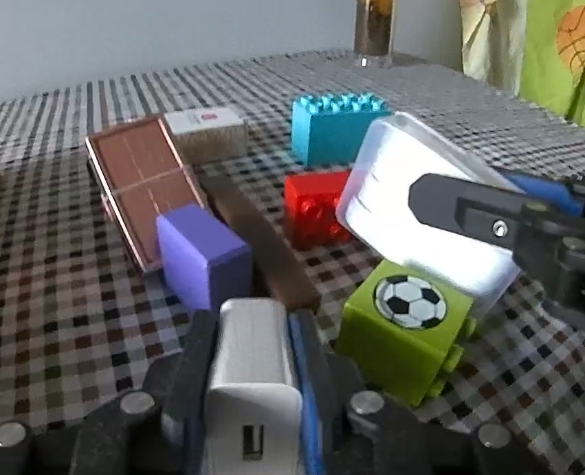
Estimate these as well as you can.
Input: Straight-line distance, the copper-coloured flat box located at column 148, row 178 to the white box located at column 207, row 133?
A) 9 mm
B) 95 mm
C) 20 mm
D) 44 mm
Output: B
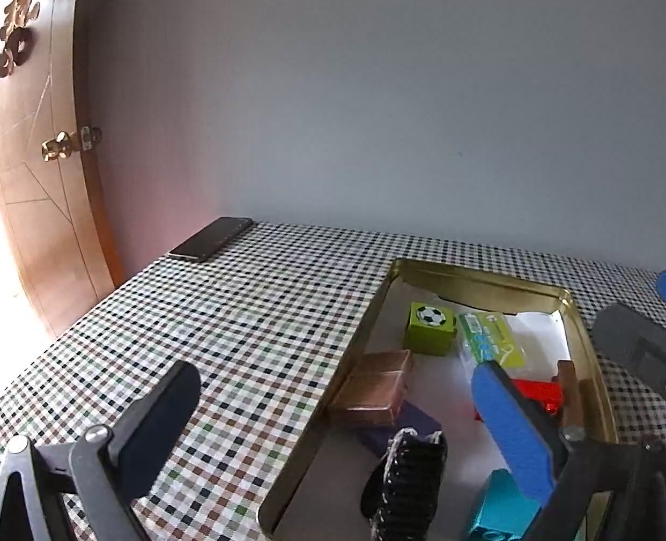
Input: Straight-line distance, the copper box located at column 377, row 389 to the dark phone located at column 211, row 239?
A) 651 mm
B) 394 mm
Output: B
